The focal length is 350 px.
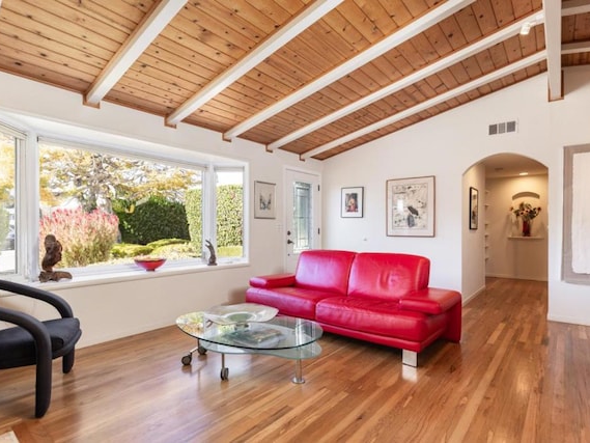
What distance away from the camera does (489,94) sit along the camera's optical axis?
473 cm

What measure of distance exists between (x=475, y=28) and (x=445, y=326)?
9.14 feet

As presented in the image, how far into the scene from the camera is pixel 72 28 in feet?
7.95

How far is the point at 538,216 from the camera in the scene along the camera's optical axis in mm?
7206

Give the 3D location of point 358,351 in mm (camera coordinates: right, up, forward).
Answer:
(573, -1177, 3158)

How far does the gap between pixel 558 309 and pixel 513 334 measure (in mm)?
1040

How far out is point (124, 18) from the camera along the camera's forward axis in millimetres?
2415

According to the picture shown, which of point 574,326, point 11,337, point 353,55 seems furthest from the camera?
point 574,326

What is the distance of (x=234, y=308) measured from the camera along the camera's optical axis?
306cm

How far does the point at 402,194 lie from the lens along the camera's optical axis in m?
5.40

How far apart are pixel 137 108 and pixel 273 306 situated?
99.8 inches

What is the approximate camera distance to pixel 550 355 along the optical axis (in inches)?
122

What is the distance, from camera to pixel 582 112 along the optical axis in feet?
13.6

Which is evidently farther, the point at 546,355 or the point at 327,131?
the point at 327,131

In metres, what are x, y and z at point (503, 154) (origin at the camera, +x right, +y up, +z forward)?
(2.81, 0.91, 4.74)

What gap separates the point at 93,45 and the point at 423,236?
4.57 m

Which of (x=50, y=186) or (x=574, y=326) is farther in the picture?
(x=574, y=326)

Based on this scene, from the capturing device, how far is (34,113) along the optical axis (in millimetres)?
2869

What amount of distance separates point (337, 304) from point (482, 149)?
3171 millimetres

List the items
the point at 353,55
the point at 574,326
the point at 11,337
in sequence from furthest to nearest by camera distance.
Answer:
1. the point at 574,326
2. the point at 353,55
3. the point at 11,337

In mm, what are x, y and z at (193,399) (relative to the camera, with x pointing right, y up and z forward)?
(-661, -1158, 2236)

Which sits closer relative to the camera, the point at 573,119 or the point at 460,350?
the point at 460,350

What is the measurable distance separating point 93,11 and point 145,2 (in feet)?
1.18
